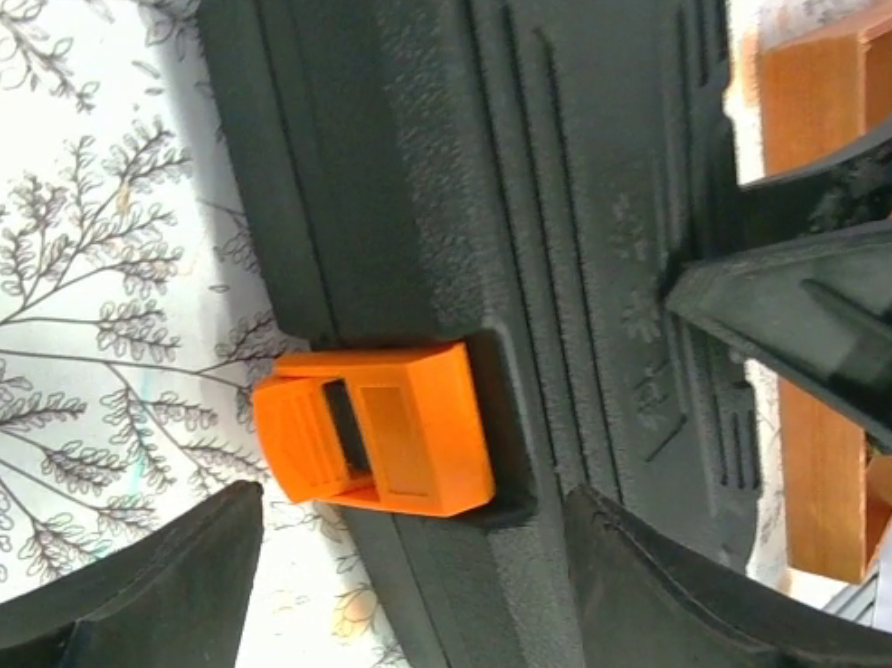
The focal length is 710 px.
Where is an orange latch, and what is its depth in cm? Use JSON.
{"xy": [413, 399], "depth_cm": 13.9}
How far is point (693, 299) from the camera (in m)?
0.192
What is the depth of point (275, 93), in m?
0.140
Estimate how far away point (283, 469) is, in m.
0.160
